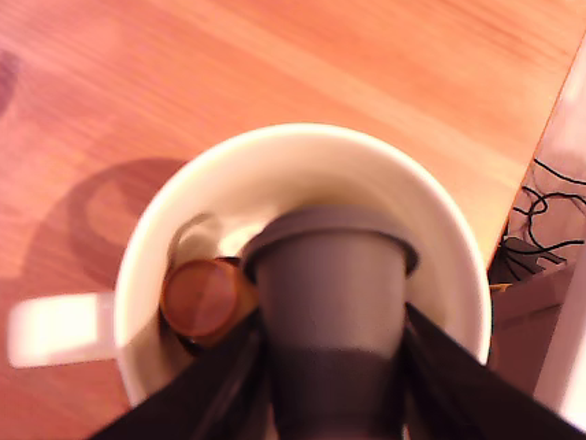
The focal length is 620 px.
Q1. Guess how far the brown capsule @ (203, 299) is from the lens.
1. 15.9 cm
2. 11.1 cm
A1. 1.

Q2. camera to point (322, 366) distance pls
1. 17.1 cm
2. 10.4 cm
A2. 2.

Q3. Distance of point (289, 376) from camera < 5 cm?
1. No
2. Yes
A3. 1.

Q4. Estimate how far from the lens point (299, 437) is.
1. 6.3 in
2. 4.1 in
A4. 2.

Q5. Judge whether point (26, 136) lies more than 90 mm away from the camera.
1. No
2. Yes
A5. 2.

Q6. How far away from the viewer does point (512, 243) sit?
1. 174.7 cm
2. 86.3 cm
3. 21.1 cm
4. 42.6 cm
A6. 2.

